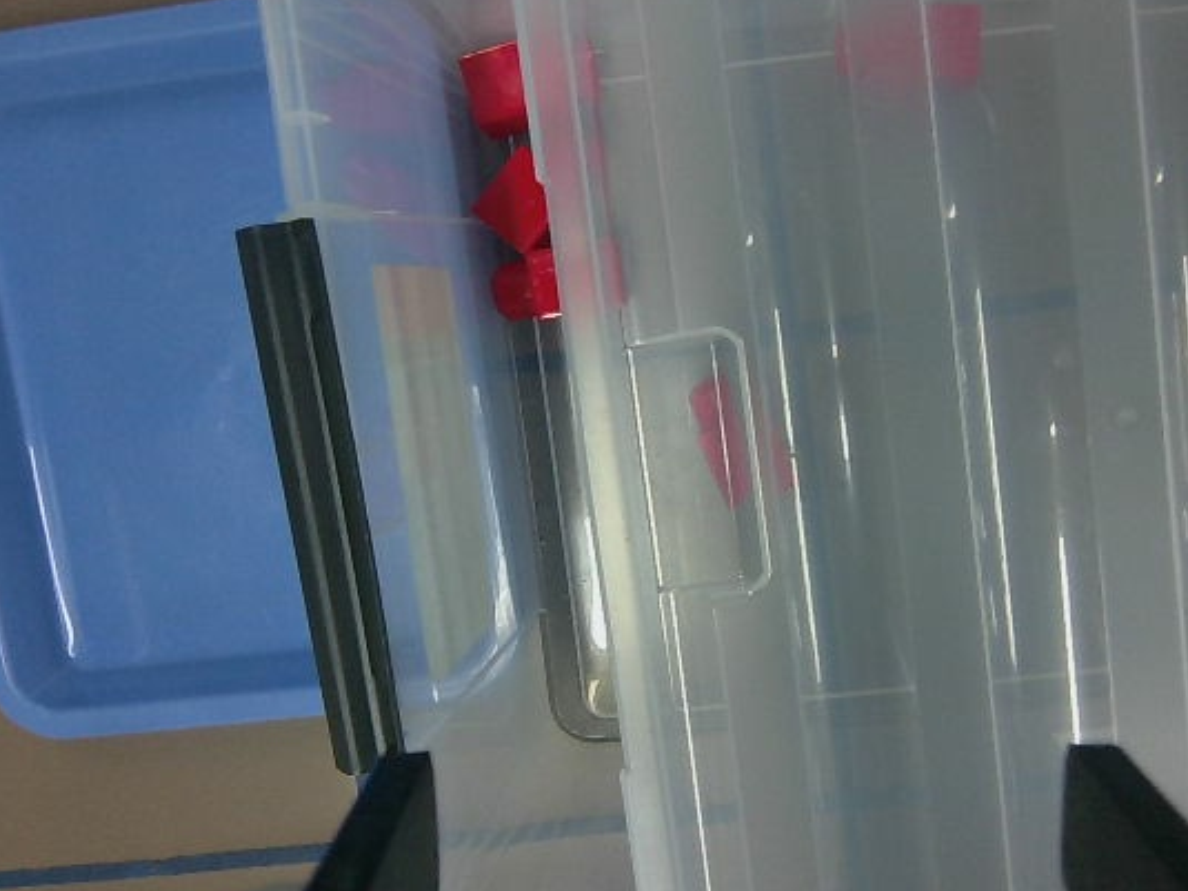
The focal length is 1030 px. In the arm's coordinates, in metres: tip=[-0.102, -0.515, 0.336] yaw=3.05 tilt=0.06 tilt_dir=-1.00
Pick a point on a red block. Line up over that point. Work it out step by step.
Red block: at (491, 74)
Going straight down, the gripper lands at: (719, 471)
Offset right in the picture ≈ -0.095 m
Offset up in the picture ≈ 0.180 m
Picture right, in the arm's axes = (cos(yaw), sin(yaw)) = (cos(3.05), sin(3.05)) = (-0.996, 0.091)
Picture up, in the arm's axes = (-sin(yaw), cos(yaw)) = (-0.091, -0.996)
Move = offset right × picture right + offset up × picture up = -0.095 × (-0.996, 0.091) + 0.180 × (-0.091, -0.996) = (0.078, -0.188) m
Target = tip + move = (-0.102, -0.515) + (0.078, -0.188) = (-0.024, -0.703) m
Distance to move = √(0.078² + (-0.188)²) = 0.204 m
Lined up before moving (within 0.02 m)? 0.204 ≥ 0.02, so no
